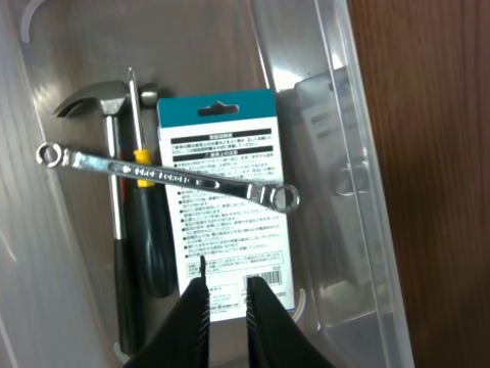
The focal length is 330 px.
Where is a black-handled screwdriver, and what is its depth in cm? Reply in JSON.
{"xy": [153, 244], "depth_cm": 21.6}
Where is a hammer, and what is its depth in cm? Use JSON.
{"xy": [108, 93], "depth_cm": 21.0}
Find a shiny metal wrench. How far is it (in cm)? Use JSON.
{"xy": [276, 195], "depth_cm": 21.6}
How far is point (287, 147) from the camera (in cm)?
24.4
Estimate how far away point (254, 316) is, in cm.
8.3
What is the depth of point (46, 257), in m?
0.231
